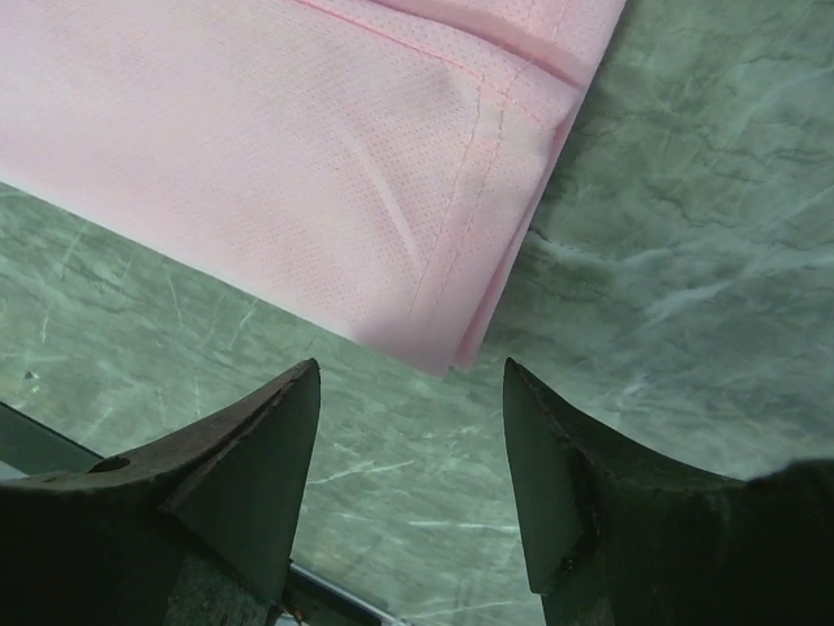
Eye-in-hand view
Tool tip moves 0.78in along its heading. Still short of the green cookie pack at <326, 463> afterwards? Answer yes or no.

No green cookie pack in view

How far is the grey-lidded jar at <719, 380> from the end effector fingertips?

Not visible

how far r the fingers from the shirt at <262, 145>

Approx. 3.0in

